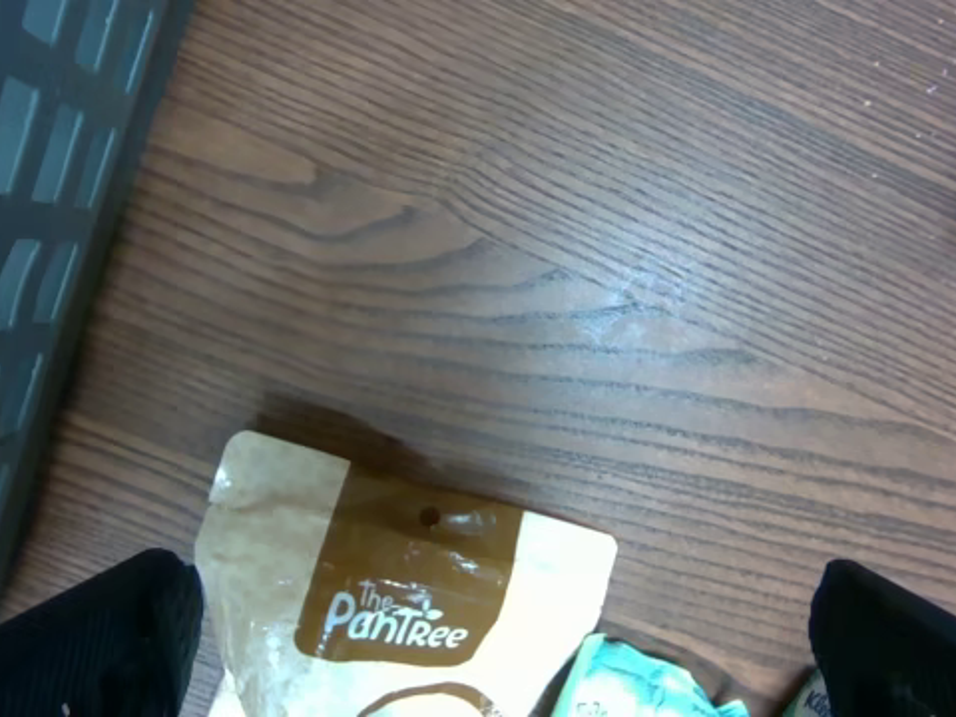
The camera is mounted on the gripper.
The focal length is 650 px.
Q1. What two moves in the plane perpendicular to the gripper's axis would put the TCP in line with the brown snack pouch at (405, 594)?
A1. The gripper should go 3.2 cm left and 10.2 cm down.

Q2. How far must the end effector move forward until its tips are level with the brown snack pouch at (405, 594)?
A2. Something like 9.7 cm.

